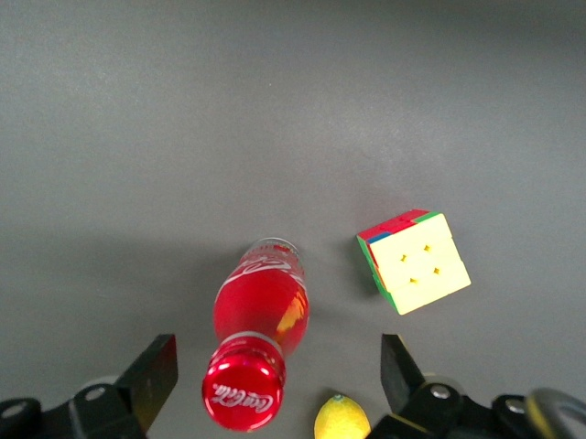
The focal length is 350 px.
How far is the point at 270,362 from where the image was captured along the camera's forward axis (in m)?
0.117

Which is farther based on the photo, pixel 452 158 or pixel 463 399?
pixel 452 158

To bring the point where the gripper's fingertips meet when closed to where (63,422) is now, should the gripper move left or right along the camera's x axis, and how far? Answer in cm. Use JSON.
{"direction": "left", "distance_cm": 5.1}

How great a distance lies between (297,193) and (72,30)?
23.1cm

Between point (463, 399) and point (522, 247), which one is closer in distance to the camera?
point (463, 399)

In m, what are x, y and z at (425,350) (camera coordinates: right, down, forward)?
(0.119, 0.122, 0.326)

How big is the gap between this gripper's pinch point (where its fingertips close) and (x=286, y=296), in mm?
23

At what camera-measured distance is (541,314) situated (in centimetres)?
32.5

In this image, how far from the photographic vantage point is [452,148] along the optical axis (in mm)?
309

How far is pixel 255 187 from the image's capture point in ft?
1.009

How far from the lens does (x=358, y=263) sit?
316mm

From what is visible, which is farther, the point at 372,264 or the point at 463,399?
the point at 372,264

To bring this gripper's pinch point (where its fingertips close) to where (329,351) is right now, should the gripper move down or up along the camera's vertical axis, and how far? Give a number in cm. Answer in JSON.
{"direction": "down", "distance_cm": 6.8}

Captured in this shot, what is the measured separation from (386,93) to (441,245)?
0.139 metres

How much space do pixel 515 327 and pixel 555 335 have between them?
0.127 ft

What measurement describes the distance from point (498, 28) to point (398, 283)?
0.778 feet

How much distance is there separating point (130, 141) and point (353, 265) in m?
0.223

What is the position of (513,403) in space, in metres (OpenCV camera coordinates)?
(0.055, 0.047, 0.089)

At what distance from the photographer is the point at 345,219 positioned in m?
0.312

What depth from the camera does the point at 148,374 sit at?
0.118m

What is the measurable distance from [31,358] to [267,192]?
264mm

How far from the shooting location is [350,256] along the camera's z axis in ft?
1.034

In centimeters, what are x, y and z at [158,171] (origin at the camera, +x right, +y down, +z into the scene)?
(-12.0, -4.2, 30.4)

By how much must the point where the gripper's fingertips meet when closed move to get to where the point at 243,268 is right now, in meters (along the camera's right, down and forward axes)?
(-0.021, -0.026, 0.046)

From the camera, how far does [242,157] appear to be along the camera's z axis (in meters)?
0.305
